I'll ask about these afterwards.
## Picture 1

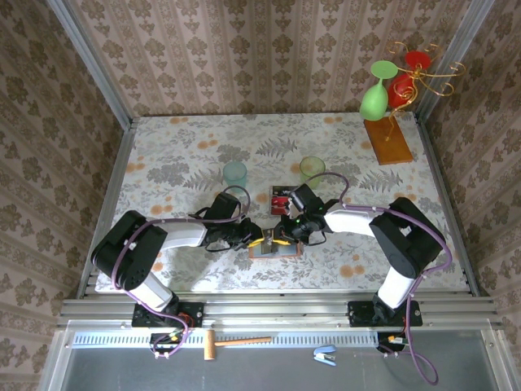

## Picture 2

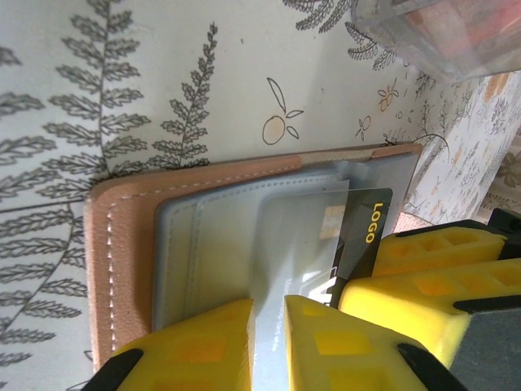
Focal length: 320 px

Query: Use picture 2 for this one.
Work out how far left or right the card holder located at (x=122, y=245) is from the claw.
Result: left: 29 millimetres
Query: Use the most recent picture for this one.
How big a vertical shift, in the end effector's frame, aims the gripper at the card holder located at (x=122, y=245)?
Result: up: 37 millimetres
